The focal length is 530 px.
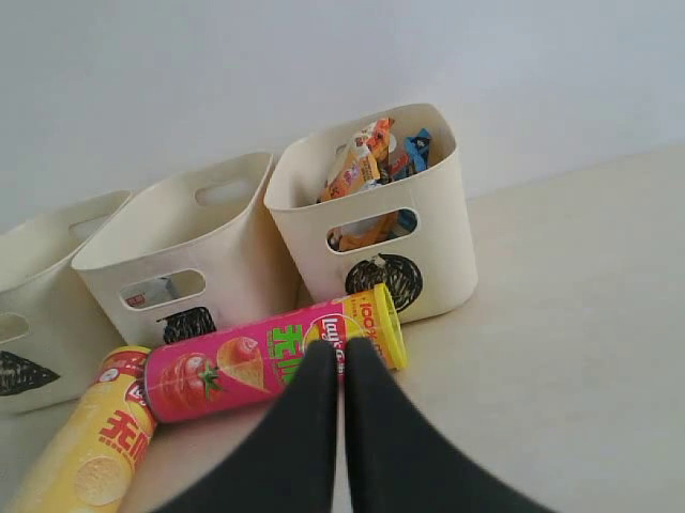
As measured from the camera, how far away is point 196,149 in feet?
2.16

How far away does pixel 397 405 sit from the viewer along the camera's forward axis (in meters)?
0.09

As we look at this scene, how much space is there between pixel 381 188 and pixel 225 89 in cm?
29.8

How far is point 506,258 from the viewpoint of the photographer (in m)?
0.53

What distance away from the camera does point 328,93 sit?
618mm

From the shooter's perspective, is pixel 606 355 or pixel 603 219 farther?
pixel 603 219

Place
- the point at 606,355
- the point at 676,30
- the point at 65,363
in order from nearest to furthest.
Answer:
the point at 606,355, the point at 65,363, the point at 676,30

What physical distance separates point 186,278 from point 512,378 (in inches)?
11.59

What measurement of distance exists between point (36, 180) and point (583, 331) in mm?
658

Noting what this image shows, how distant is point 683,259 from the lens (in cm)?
45.0

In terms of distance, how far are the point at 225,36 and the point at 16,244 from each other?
0.38m

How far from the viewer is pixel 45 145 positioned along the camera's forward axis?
664 mm

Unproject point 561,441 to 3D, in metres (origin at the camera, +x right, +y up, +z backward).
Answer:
(0.139, -0.131, -0.336)

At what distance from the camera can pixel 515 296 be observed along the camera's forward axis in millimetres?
475

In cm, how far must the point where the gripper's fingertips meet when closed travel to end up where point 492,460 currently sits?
26.5

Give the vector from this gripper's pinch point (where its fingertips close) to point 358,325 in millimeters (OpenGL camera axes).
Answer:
(14, -38, -289)

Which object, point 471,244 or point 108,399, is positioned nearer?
point 108,399

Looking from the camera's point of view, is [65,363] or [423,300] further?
[65,363]

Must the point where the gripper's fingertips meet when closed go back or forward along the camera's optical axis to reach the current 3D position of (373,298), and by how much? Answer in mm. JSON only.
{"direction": "forward", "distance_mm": 303}

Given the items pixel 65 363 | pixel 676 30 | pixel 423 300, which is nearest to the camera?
pixel 423 300

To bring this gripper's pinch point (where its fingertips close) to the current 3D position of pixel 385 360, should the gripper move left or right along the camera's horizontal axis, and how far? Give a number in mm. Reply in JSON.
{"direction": "right", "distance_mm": 37}

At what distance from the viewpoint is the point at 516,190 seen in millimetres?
652

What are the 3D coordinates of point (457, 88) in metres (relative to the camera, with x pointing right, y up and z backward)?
(0.135, 0.169, -0.609)

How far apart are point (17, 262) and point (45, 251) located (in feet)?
0.12

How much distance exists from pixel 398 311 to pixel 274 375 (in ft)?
0.42

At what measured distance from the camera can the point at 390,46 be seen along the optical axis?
590 mm

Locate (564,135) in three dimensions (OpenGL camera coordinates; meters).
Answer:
(0.266, 0.119, -0.630)
